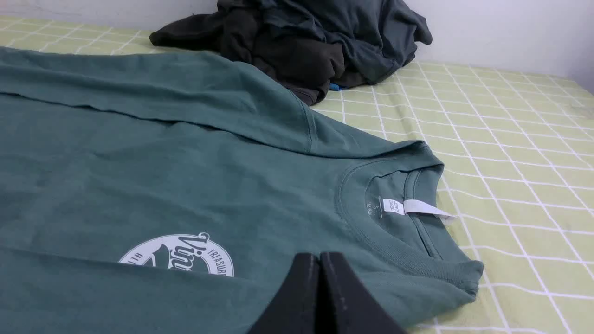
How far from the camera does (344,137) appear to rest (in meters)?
0.467

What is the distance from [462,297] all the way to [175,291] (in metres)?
0.200

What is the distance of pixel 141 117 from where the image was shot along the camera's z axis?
1.536 feet

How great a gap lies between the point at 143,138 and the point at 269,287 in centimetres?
23.3

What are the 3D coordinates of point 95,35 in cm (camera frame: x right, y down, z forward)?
(-33.8, -22.5, 68.1)

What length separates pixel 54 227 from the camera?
322mm

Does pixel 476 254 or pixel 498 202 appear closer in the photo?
pixel 476 254

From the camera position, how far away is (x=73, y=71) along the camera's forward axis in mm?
524

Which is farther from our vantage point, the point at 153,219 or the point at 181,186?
the point at 181,186

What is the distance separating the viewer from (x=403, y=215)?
37.4 centimetres

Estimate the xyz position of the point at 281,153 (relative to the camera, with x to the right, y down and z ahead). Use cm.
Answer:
(-2.5, -2.3, 44.6)

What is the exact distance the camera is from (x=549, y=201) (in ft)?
1.407

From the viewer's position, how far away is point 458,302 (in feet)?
0.974

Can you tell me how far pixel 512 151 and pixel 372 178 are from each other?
0.202 meters

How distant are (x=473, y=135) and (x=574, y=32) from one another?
14.44 inches

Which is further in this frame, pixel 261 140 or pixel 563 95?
pixel 563 95

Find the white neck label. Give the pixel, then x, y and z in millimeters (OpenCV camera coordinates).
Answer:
[417, 208], at (100, 31, 377)

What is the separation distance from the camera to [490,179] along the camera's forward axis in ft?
1.476
